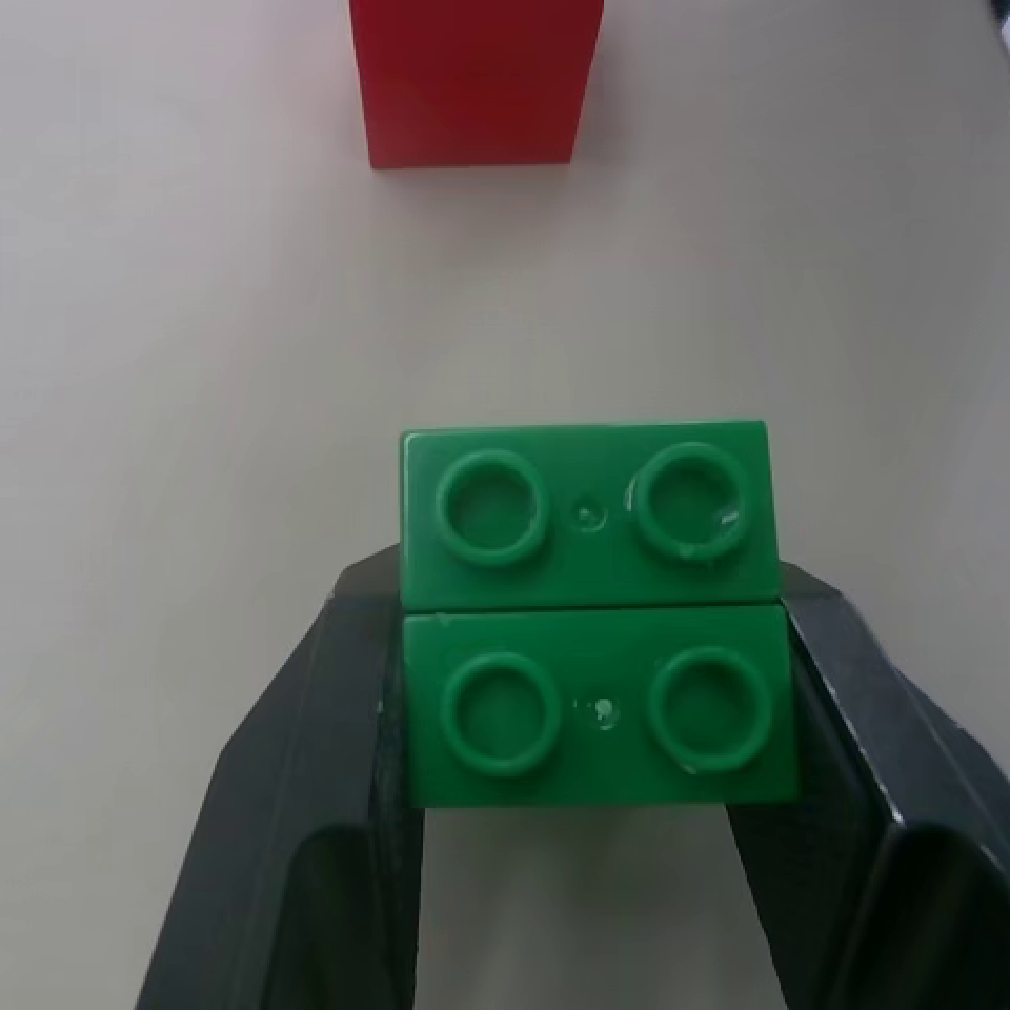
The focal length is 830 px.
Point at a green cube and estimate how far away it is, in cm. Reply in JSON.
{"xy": [621, 514], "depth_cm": 7.6}
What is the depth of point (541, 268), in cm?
13.1
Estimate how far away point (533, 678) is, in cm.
7.0
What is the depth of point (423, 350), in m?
0.13
